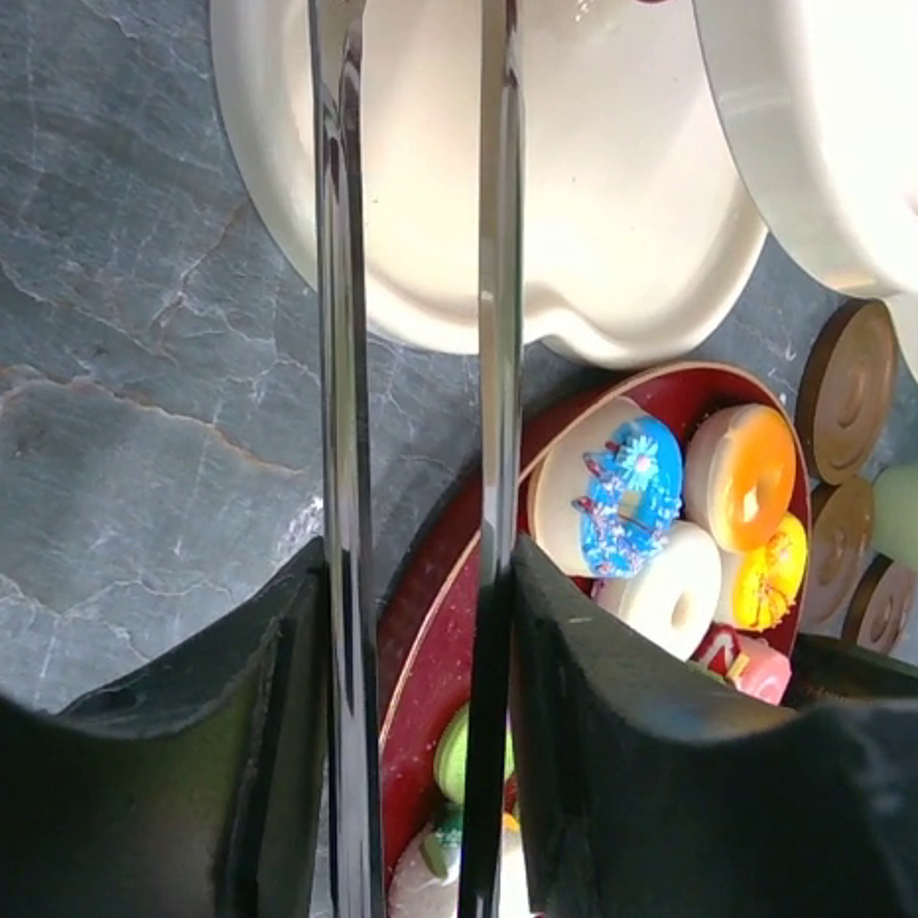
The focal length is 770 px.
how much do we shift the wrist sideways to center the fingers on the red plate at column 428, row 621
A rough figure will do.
Around 2 mm right.
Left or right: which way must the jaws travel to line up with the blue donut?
Right, judging by the image.
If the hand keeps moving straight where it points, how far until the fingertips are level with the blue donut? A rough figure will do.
About 90 mm.
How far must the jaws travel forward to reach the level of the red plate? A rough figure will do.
About 34 mm, forward only.
